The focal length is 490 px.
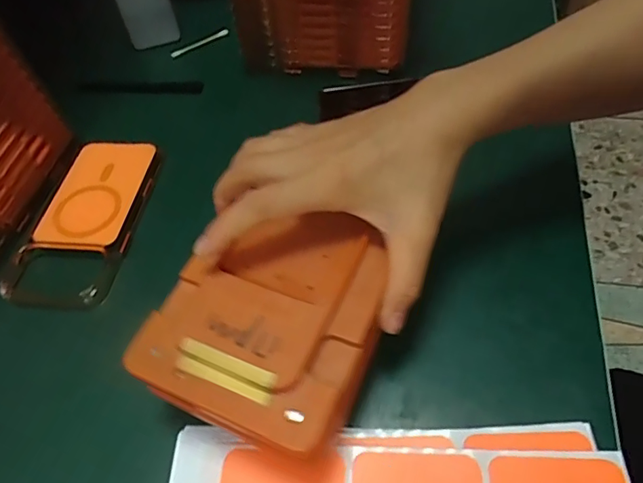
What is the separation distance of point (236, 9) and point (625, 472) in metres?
0.465

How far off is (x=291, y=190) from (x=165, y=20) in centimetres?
38.7

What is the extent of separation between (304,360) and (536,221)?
233 mm

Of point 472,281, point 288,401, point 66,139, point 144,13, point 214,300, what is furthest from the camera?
point 144,13

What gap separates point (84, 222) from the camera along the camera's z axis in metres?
0.393

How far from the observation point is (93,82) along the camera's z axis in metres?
0.522

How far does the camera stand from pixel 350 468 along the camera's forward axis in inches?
10.85

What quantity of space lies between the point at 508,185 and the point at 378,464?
0.236m

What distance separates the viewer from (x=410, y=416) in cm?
29.3

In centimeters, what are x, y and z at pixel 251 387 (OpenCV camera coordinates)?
(-3.4, 7.2, 24.3)

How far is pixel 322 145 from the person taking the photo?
283mm

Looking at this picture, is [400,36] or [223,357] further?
[400,36]

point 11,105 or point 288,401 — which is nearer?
point 288,401

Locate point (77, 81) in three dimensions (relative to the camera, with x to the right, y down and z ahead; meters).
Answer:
(-0.255, -0.167, 0.516)

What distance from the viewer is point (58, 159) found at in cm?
43.9

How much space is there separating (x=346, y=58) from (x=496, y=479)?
37.9cm

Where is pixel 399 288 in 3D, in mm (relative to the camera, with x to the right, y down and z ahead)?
(42, 26, 267)

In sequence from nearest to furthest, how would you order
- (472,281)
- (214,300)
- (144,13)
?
(214,300) → (472,281) → (144,13)

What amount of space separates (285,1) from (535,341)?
0.353 meters

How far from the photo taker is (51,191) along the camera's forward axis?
17.02 inches

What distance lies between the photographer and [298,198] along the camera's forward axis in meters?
0.266

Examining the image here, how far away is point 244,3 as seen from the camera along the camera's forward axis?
0.457 m

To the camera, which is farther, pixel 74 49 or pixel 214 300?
pixel 74 49
